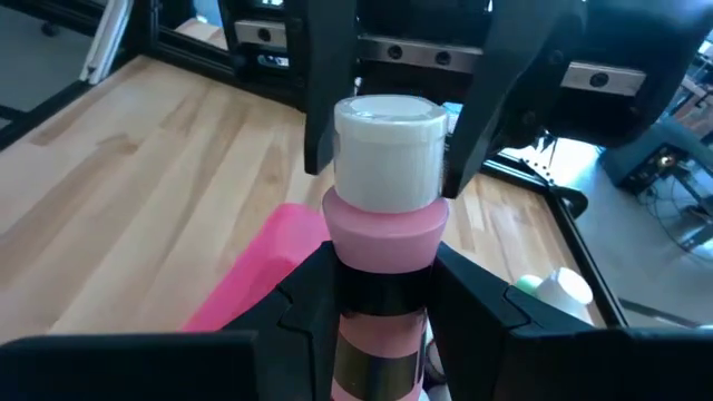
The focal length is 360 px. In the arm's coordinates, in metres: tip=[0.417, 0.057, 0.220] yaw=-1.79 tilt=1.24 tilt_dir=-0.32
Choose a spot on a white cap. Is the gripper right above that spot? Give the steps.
White cap: pixel (392, 126)
Where the gripper would land: (389, 260)
Gap right in the image ≈ -0.016 m
Gap up in the image ≈ -0.005 m (measured parallel to the ground, though from here the point appears above the landing spot)
Image right, in the arm's axes = (cos(yaw), sin(yaw)) = (cos(-1.79), sin(-1.79)) = (-0.217, -0.976)
Image up, in the arm's axes = (-sin(yaw), cos(yaw)) = (0.976, -0.217)
Move = gap right × image right + gap up × image up = -0.016 × (-0.217, -0.976) + (-0.005) × (0.976, -0.217) = (-0.001, 0.017) m
Target = tip + move = (0.417, 0.057) + (-0.001, 0.017) = (0.416, 0.074) m
Distance to move = √((-0.001)² + 0.017²) = 0.017 m
Lined up (within 0.02 m)? 0.017 < 0.02, so yes
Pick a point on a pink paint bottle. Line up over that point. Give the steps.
Pink paint bottle: pixel (384, 206)
Where the gripper would land: (389, 260)
Gap right in the image ≈ -0.012 m
Gap up in the image ≈ -0.009 m (measured parallel to the ground, though from here the point appears above the landing spot)
Image right, in the arm's axes = (cos(yaw), sin(yaw)) = (cos(-1.79), sin(-1.79)) = (-0.217, -0.976)
Image up, in the arm's axes = (-sin(yaw), cos(yaw)) = (0.976, -0.217)
Move = gap right × image right + gap up × image up = -0.012 × (-0.217, -0.976) + (-0.009) × (0.976, -0.217) = (-0.006, 0.014) m
Target = tip + move = (0.417, 0.057) + (-0.006, 0.014) = (0.411, 0.071) m
Distance to move = √((-0.006)² + 0.014²) = 0.015 m
Lined up before the move (within 0.02 m)? 0.015 < 0.02, so yes
